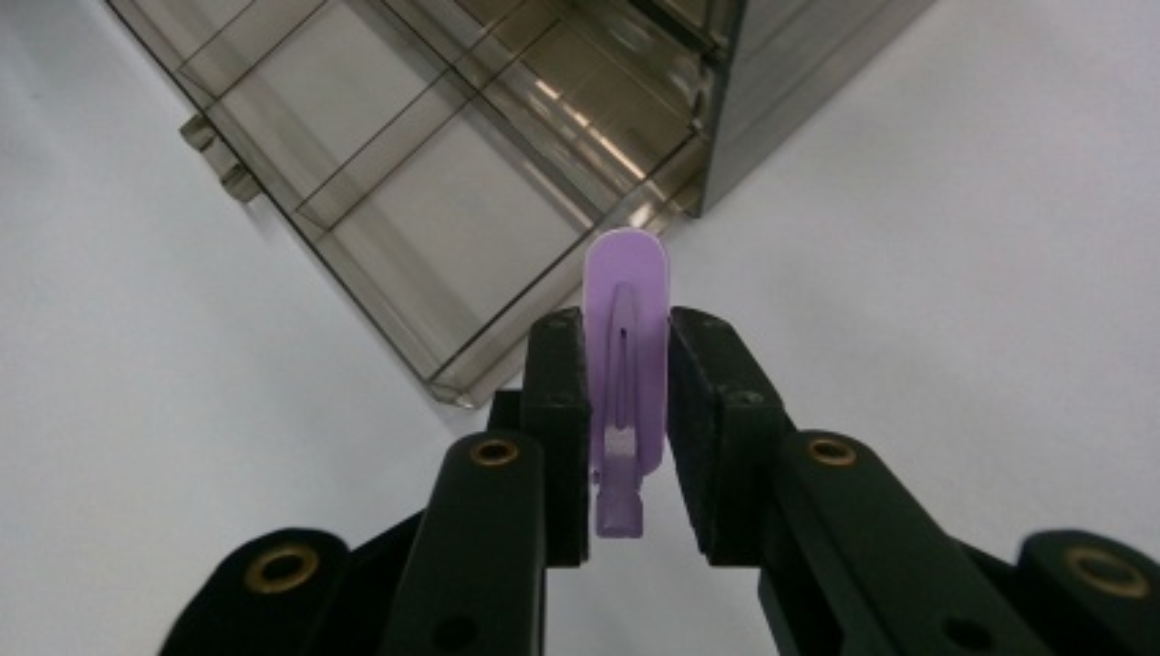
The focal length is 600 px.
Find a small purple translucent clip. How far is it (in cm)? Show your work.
Location: (625, 266)
Opposite edges: (626, 230), (626, 537)
Size in the image = 537 - 230 = 307 px
True size ≈ 4.7 cm
Distance from the camera = focal length * true size / size in the image = 600 * 4.7 / 307 = 9.2 cm
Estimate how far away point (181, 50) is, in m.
0.217
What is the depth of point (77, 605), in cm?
17.6
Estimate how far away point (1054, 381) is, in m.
0.157
